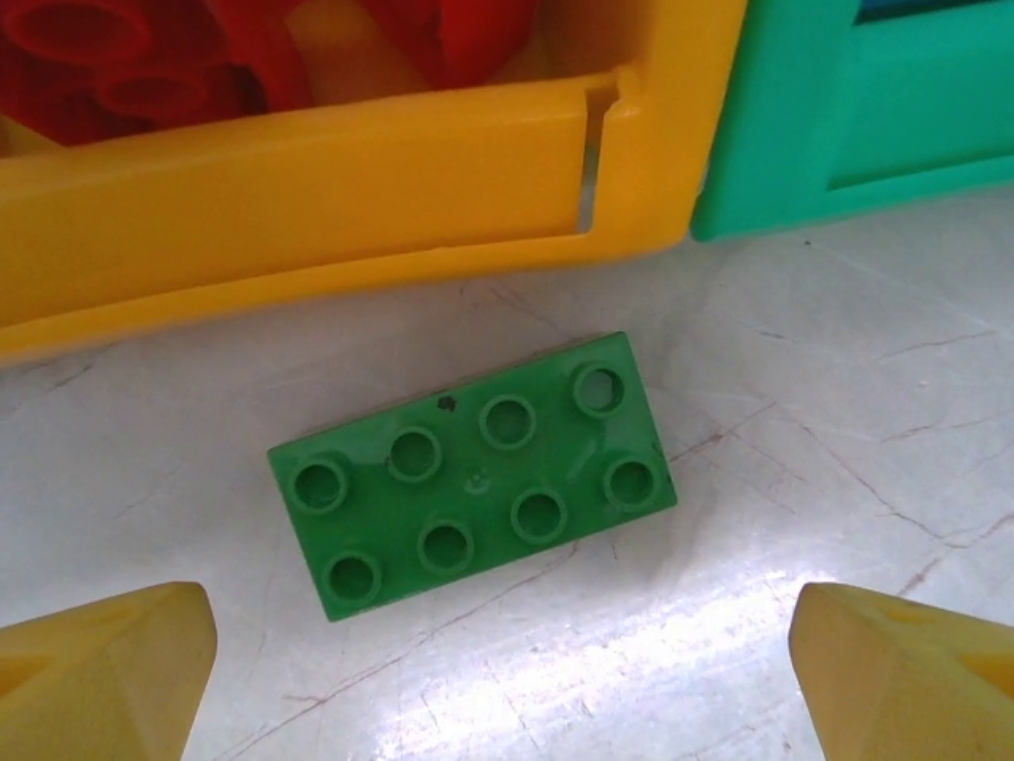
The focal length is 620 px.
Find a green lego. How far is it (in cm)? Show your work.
Location: (420, 495)
Endpoints: (298, 536), (651, 417)
Apparent span = sqrt((651 - 298)**2 + (536 - 417)**2) = 373 px
True span ~ 6.2 cm
Depth = focal length * true span / apparent span = 620 * 6.2 / 373 = 10.3 cm
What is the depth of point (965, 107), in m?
0.081
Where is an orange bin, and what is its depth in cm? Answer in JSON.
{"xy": [392, 183], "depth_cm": 7.9}
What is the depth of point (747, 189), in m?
0.082
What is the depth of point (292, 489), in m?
0.099
